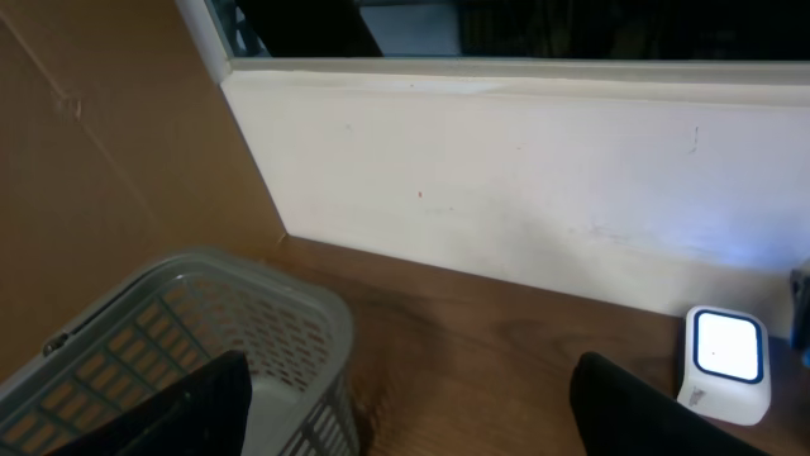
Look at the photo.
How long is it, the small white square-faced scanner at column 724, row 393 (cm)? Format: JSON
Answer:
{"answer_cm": 13.9}
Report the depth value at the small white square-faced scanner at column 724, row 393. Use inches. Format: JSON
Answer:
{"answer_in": 19.5}
